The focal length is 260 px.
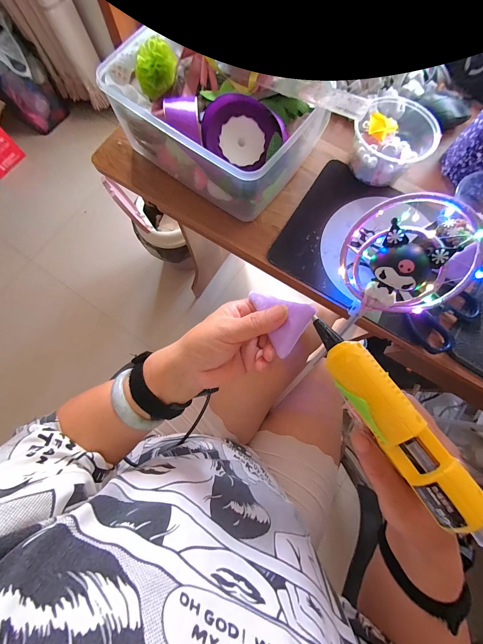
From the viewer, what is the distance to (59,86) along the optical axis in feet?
3.78

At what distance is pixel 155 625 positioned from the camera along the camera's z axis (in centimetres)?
15.2

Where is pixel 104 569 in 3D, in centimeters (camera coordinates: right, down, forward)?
(-8.8, 15.9, 16.4)

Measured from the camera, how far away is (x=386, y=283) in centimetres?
27.8

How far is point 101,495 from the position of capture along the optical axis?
21.3 cm

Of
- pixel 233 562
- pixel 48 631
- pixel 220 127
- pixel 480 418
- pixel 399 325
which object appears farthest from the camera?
pixel 480 418

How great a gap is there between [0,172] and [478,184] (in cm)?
173.7

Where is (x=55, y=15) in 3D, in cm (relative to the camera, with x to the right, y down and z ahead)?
(-64.2, -105.5, 88.0)

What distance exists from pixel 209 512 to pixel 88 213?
1.38m

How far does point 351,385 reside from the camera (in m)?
0.17

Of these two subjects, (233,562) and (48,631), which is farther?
(233,562)

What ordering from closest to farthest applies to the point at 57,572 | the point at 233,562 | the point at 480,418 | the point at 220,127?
the point at 57,572, the point at 233,562, the point at 220,127, the point at 480,418

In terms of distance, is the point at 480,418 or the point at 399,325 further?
the point at 480,418

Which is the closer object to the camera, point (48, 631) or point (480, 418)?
point (48, 631)

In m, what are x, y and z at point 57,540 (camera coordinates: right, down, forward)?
(-0.121, 0.144, 0.168)

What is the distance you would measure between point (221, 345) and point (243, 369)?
5.3cm

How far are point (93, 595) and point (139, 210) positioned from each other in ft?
3.00

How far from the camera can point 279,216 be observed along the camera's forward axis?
38.4 centimetres

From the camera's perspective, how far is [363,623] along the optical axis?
25.3cm

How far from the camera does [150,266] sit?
1168mm

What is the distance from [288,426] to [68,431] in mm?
369

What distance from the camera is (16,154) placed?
3.936 feet

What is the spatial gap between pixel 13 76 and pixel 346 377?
1.66 metres
